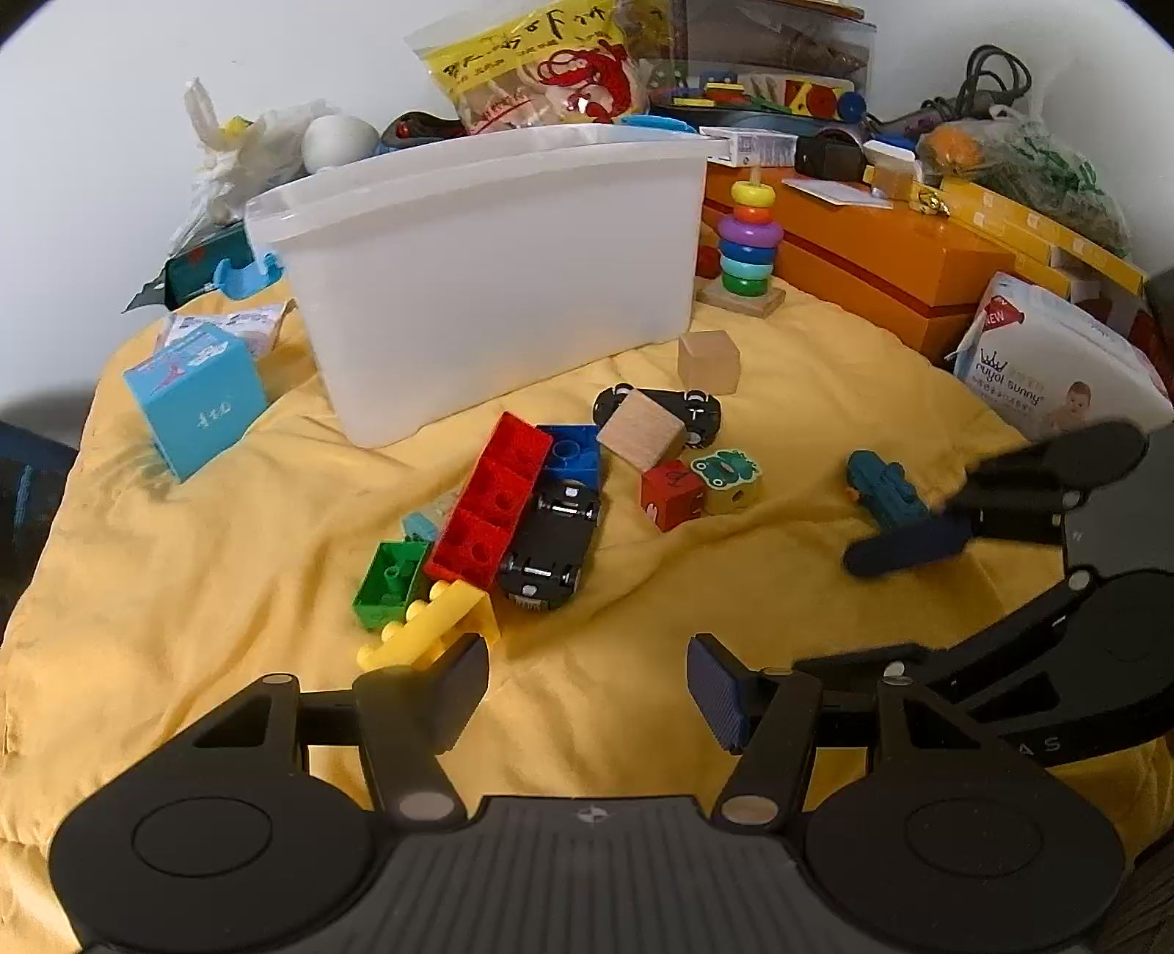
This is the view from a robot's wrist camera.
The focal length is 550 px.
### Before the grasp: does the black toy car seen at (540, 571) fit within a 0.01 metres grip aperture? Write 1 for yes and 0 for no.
0

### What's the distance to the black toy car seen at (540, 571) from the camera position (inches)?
Maybe 8.0 inches.

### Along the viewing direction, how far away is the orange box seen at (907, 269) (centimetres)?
The depth is 31.6 centimetres.

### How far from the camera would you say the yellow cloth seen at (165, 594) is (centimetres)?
That's 20.2 centimetres.

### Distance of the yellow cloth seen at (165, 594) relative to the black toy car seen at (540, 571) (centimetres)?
They're about 18.5 centimetres apart.

